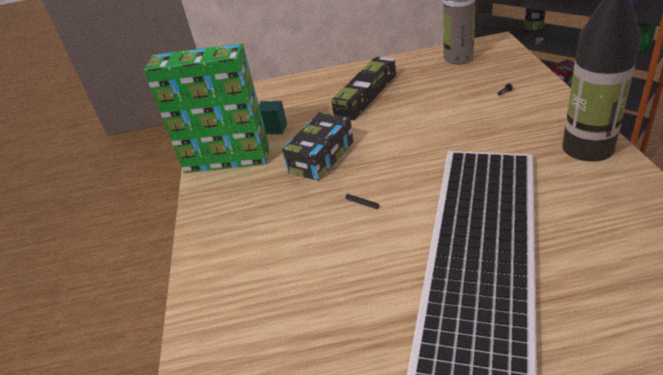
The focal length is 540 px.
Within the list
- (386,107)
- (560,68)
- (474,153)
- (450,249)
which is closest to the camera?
(450,249)

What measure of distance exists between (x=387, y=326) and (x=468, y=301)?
0.324 feet

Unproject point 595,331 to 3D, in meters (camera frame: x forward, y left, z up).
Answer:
(0.590, -0.291, -0.160)

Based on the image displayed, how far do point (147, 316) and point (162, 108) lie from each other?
3.736 ft

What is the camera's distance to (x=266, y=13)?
4.703 feet

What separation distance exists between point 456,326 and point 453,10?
673 mm

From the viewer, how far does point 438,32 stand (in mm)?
1542

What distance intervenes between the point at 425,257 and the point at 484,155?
22.1 cm

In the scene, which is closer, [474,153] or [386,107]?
[474,153]

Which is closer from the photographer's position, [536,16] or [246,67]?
[246,67]

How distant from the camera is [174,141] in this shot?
2.955 feet

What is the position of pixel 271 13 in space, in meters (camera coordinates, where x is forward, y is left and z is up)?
(1.436, 0.159, 0.465)

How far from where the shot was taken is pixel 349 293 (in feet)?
2.233

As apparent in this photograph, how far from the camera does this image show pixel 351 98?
98.9 cm

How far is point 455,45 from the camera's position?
1.085 meters

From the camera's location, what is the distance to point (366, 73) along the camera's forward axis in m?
1.057

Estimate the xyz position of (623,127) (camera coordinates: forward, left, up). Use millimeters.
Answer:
(1966, -1073, 219)

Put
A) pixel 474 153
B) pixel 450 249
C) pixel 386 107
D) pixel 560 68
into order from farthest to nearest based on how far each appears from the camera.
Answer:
pixel 560 68 → pixel 386 107 → pixel 474 153 → pixel 450 249

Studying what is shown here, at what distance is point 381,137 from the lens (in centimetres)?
94.5

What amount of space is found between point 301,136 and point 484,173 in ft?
0.979

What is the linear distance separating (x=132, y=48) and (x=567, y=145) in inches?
87.49

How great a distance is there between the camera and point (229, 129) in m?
0.884
